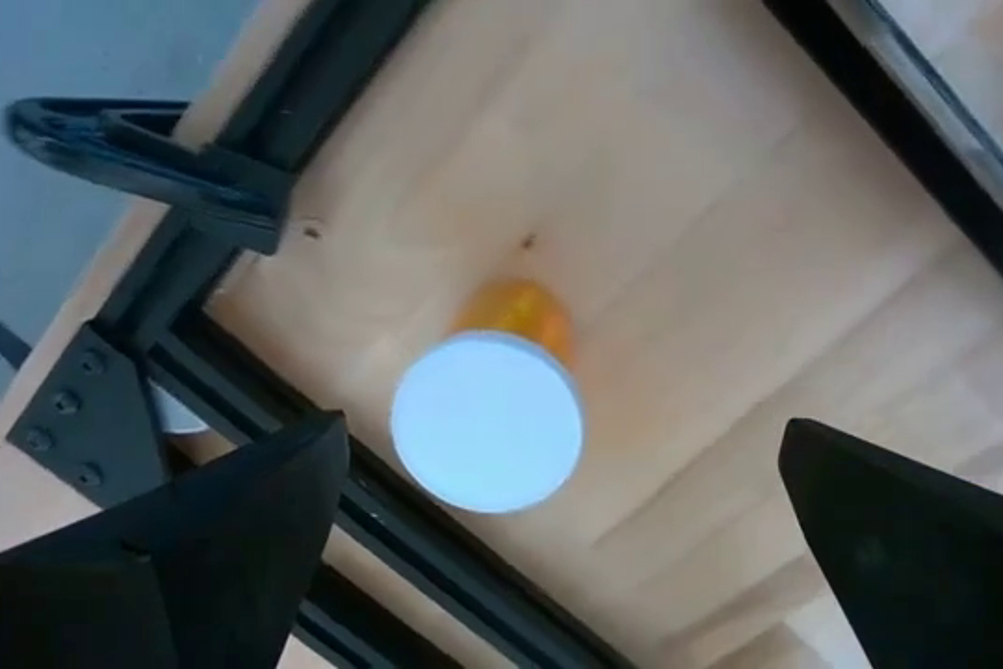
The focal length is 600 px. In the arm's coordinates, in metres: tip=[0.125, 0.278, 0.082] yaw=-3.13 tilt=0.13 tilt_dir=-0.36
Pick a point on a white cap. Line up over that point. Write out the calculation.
White cap: pixel (489, 402)
Going straight down, the gripper lands at: (572, 391)
Error right in the image ≈ -0.018 m
Error up in the image ≈ -0.004 m
Image right, in the arm's axes = (cos(yaw), sin(yaw)) = (cos(-3.13), sin(-3.13)) = (-1.000, -0.012)
Image up, in the arm's axes = (-sin(yaw), cos(yaw)) = (0.012, -1.000)
Move = error right × image right + error up × image up = -0.018 × (-1.000, -0.012) + (-0.004) × (0.012, -1.000) = (0.018, 0.004) m
Goal = tip + move = (0.125, 0.278) + (0.018, 0.004) = (0.143, 0.282) m
Length of the move = √(0.018² + 0.004²) = 0.018 m
Lined up to begin with (within 0.02 m)? 0.018 < 0.02, so yes
